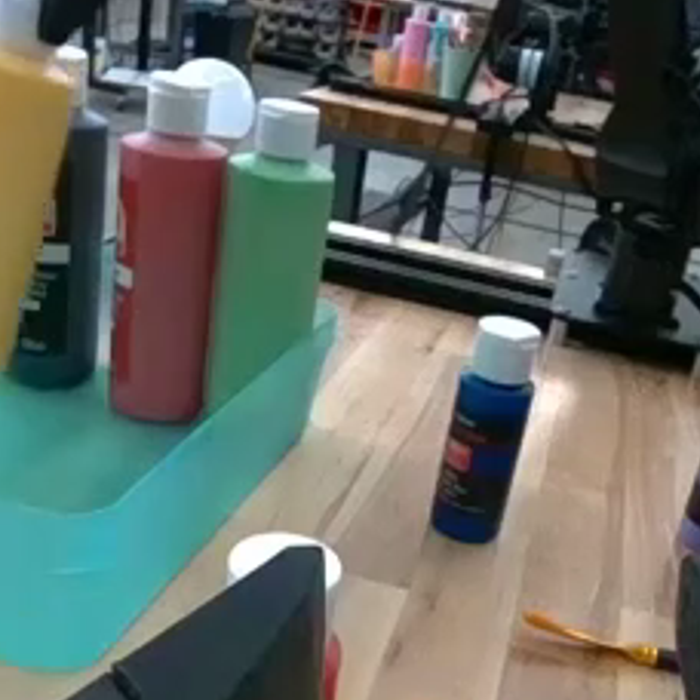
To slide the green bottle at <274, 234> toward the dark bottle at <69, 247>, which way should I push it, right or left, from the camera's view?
Left.
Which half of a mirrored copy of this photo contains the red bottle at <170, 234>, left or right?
Right.
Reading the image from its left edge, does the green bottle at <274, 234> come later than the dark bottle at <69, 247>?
Yes.
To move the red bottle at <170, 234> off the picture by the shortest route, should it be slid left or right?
Left.
